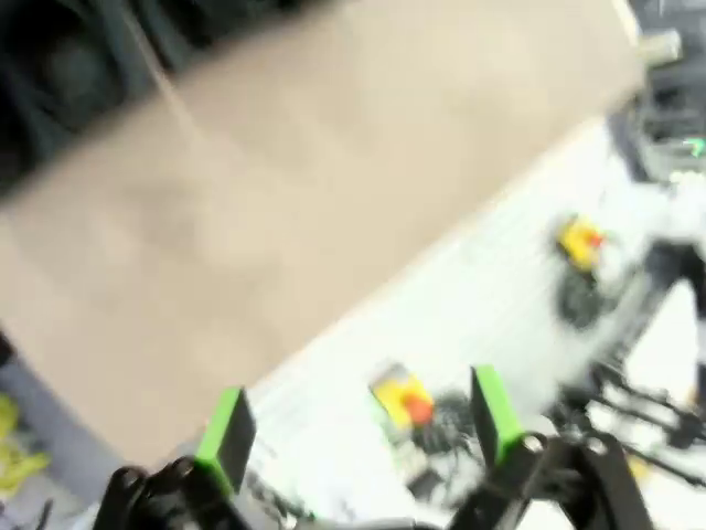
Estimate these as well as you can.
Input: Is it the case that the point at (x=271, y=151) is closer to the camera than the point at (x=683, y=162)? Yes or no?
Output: Yes
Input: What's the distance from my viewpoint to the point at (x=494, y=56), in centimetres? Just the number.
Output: 50.4
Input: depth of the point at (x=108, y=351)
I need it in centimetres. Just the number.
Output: 37.7
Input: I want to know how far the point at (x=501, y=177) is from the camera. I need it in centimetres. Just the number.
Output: 53.8
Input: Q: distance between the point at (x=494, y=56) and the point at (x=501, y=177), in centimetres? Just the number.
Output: 18.2
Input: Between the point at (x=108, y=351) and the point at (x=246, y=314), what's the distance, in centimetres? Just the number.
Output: 16.5
